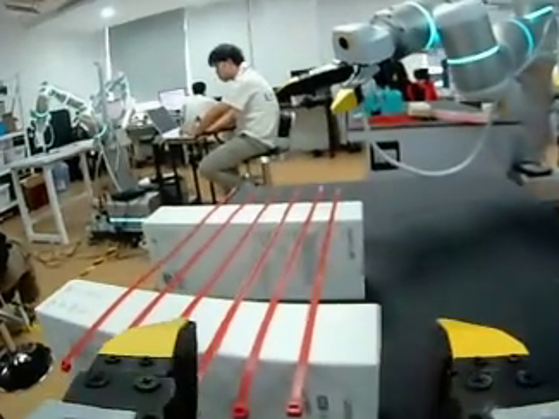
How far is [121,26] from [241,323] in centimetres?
663.4

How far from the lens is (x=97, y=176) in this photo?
4600 millimetres

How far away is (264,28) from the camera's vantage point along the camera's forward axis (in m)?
4.98

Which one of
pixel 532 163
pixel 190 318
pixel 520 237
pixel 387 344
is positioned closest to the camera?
pixel 190 318

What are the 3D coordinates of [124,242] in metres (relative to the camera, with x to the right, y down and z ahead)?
(-1.240, 0.289, 2.733)

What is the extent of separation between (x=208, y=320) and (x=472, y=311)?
0.30 meters

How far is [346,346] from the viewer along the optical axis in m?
0.20

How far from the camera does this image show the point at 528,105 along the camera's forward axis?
2.05 metres

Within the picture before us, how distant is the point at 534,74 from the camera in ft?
6.41

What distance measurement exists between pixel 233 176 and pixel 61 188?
11.662 ft

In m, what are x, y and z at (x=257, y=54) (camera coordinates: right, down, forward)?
(-0.373, -2.329, 5.137)

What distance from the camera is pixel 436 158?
5.882ft

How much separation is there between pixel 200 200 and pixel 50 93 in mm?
1650

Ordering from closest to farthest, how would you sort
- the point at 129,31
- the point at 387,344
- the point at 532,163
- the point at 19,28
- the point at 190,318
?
the point at 190,318
the point at 387,344
the point at 532,163
the point at 19,28
the point at 129,31

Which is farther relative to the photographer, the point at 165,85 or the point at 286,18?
the point at 165,85

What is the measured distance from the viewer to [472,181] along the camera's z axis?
0.80m

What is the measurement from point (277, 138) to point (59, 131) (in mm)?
3108

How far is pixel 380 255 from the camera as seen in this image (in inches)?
21.31

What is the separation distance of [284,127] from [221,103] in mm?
563

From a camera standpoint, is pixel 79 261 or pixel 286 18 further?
pixel 286 18

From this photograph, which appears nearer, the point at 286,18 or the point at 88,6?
the point at 88,6

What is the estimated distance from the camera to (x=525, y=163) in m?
2.16

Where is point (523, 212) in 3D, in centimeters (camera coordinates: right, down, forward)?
(46.4, 1.7, 58.7)
